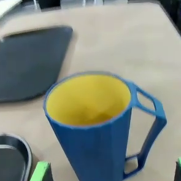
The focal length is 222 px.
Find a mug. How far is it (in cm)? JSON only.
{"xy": [99, 126], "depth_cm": 16.4}
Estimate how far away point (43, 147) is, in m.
0.302
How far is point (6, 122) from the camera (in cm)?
34.5
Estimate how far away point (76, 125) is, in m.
0.243
